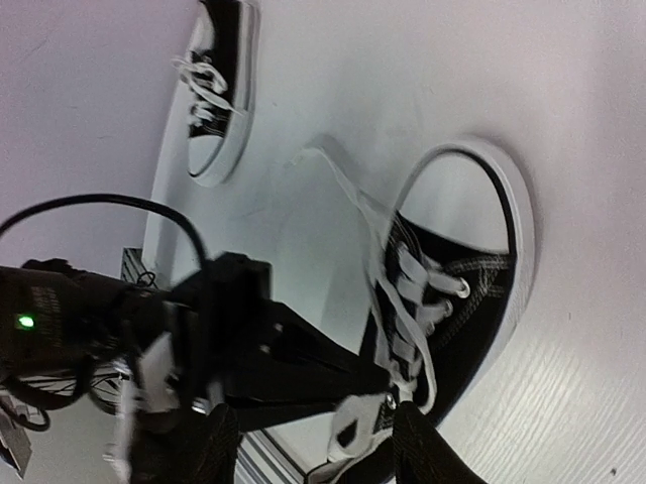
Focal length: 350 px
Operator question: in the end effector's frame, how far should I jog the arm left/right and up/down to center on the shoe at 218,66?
left 11.7 centimeters, then up 11.2 centimeters
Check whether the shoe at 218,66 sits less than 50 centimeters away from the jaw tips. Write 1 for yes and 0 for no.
1
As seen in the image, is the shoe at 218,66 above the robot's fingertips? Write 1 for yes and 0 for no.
1
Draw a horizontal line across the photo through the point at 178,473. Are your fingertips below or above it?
above
